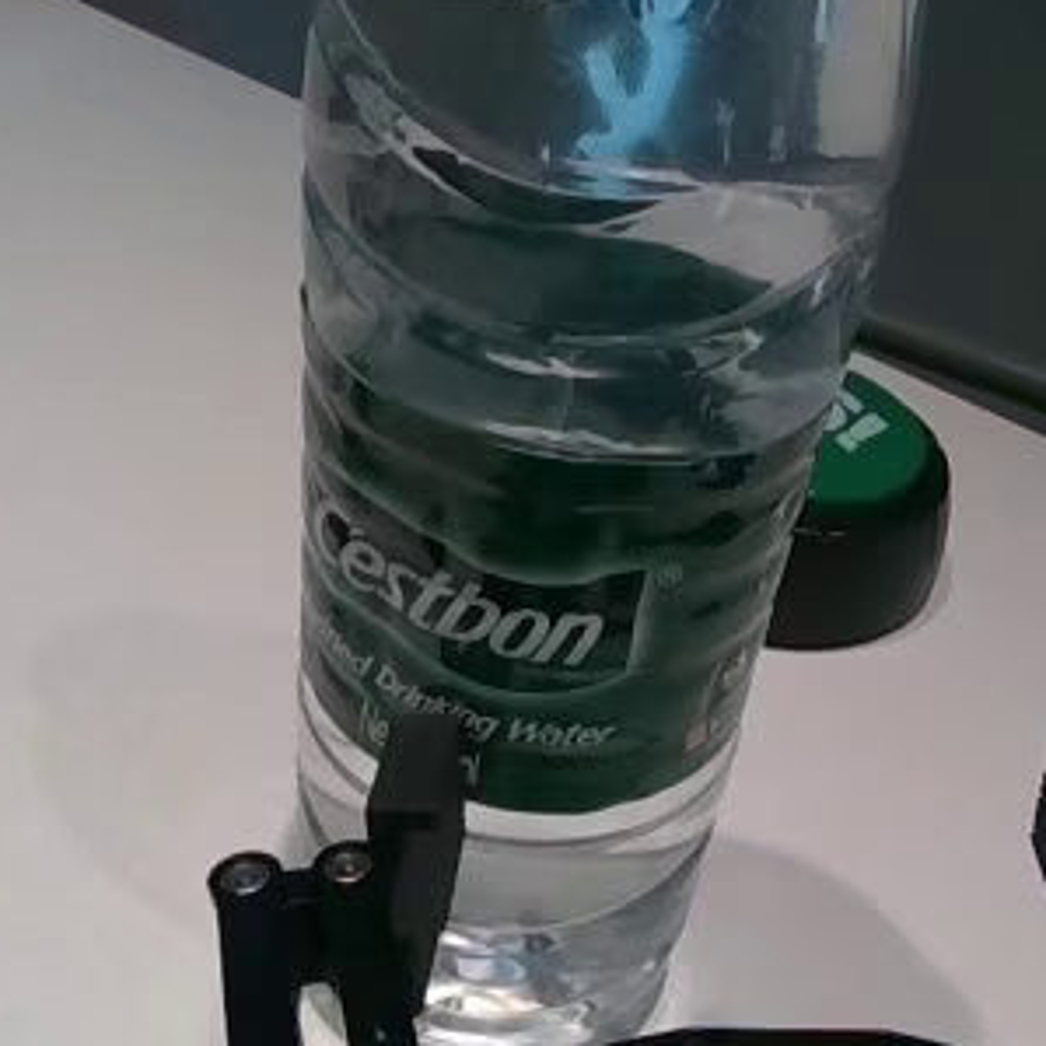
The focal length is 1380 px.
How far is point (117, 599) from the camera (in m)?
0.275
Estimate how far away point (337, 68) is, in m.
0.125
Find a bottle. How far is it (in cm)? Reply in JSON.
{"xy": [589, 365], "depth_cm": 12.8}
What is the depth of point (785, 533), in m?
0.159
